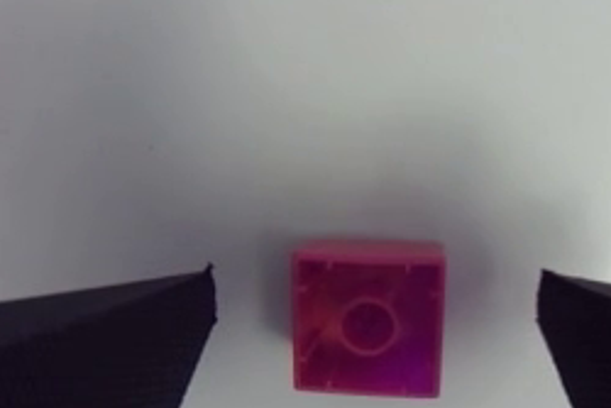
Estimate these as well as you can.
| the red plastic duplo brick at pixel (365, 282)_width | 3 centimetres |
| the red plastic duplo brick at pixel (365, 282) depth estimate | 11 centimetres |
